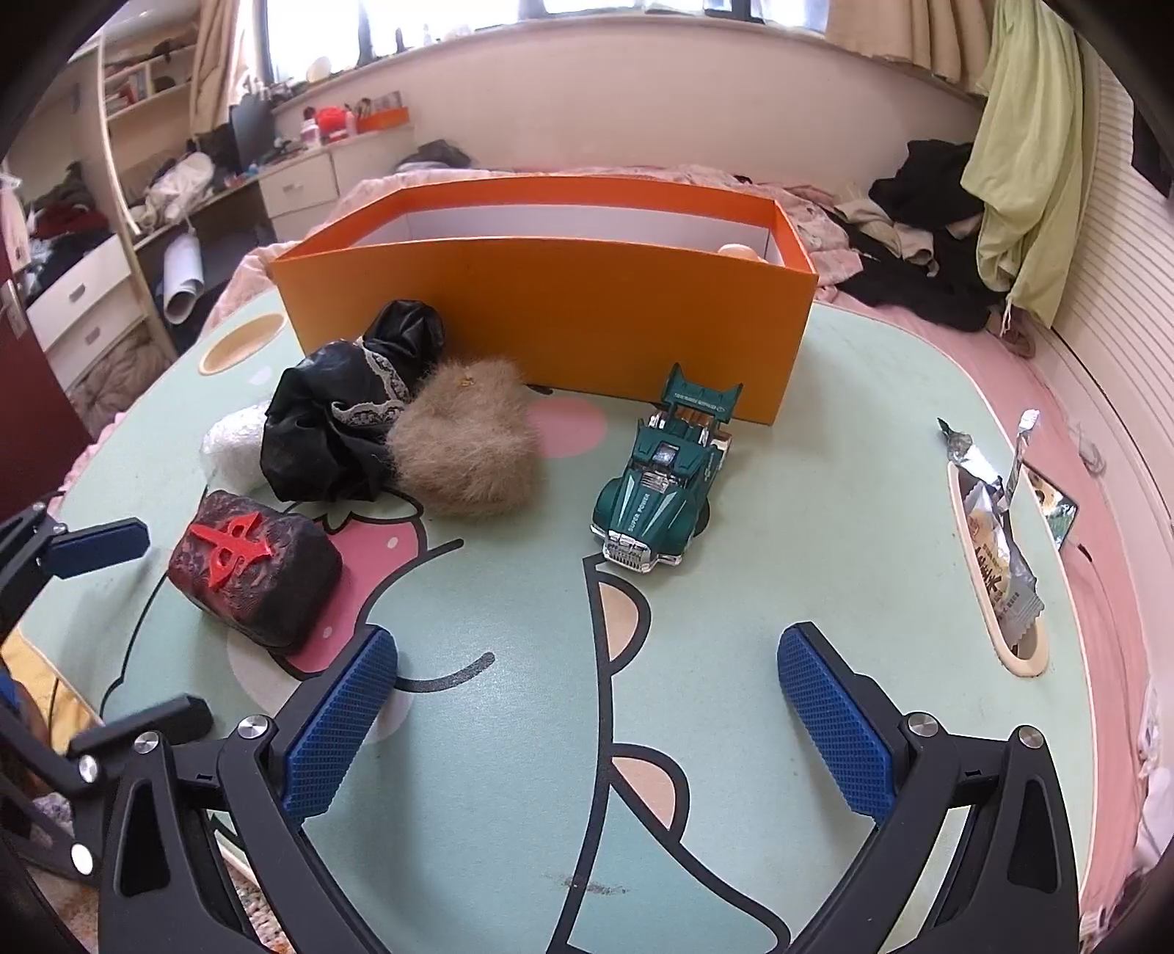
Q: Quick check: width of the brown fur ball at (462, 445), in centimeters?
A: About 5.4 cm, judging by the image.
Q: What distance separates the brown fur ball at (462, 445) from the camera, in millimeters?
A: The depth is 146 mm.
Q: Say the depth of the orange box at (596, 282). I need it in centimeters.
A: Roughly 15.6 cm.
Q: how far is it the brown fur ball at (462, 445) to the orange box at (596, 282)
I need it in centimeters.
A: That's roughly 7.8 cm.
